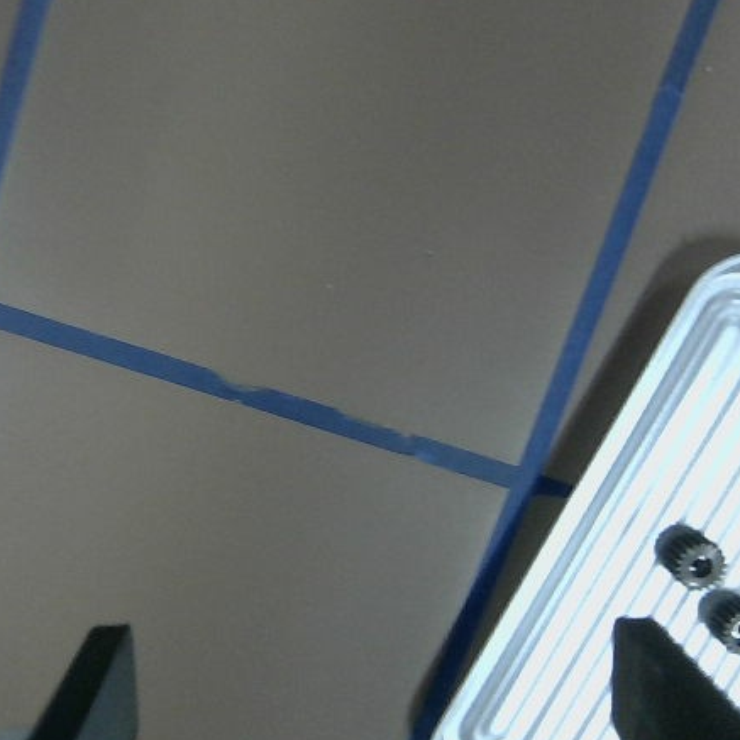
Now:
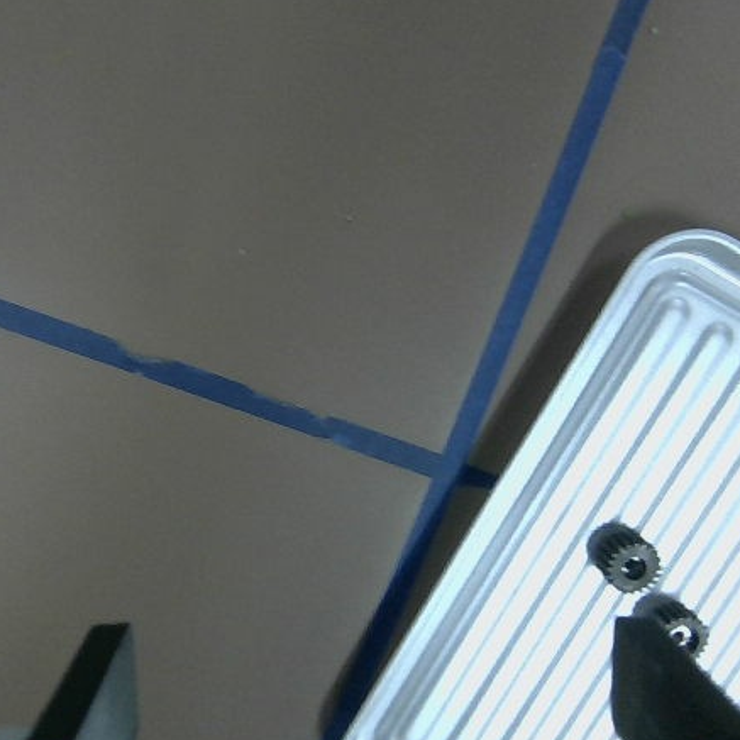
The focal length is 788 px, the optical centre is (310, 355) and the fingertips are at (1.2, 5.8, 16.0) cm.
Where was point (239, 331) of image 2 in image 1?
[328, 359]
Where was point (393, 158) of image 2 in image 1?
[468, 196]
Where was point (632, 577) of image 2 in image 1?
[699, 575]
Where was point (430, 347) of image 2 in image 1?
[506, 368]
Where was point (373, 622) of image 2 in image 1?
[456, 625]
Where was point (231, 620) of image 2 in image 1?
[324, 627]
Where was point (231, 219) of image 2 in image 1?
[319, 257]
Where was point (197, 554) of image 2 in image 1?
[291, 566]
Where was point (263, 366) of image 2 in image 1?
[351, 391]
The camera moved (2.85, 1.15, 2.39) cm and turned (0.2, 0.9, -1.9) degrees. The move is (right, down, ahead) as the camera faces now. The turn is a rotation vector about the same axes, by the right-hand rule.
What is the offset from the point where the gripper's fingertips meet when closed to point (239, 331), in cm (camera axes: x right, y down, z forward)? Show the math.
Match in image 1: (328, 359)
Lens distortion: small
Corrected for the turn = (328, 359) rotated by (-0.2, -0.9, 1.9) degrees = (315, 362)
Shift in x = 315 − 239 = 76 px
Pixels from centre = 315 − 310 = 5 px
Depth = (focal length × move right − pixels from centre × move ahead) ÷ shift = (788 × 2.85 − 5 × 2.39) ÷ 76 = (2245.8 − 11.95) ÷ 76 = 2233.85 ÷ 76 = 29.4 cm
Right of the camera = (x − centre x) × depth ÷ focal length = (239 − 310) × 29.4 ÷ 788 = -2.6 cm
Down from the camera = (y − centre y) × depth ÷ focal length = (331 − 355) × 29.4 ÷ 788 = -0.9 cm
Offset = (right, down, depth) − fingertips = (-2.6, -0.9, 29.4) − (1.2, 5.8, 16.0) = (-3.8, -6.7, 13.4) cm
Between the fingers? no
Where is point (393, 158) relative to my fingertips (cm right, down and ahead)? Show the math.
Match in image 1: (468, 196)
Lens distortion: small
Corrected for the turn = (468, 196) rotated by (-0.2, -0.9, 1.9) degrees = (460, 204)
Shift in x = 460 − 393 = 67 px
Pixels from centre = 460 − 310 = 150 px
Depth = (focal length × move right − pixels from centre × move ahead) ÷ shift = (788 × 2.85 − 150 × 2.39) ÷ 67 = (2245.8 − 358.5) ÷ 67 = 1887.3 ÷ 67 = 28.2 cm
Right of the camera = (x − centre x) × depth ÷ focal length = (393 − 310) × 28.2 ÷ 788 = 3.0 cm
Down from the camera = (y − centre y) × depth ÷ focal length = (158 − 355) × 28.2 ÷ 788 = -7.0 cm
Offset = (right, down, depth) − fingertips = (3.0, -7.0, 28.2) − (1.2, 5.8, 16.0) = (1.8, -12.8, 12.2) cm
Between the fingers? no
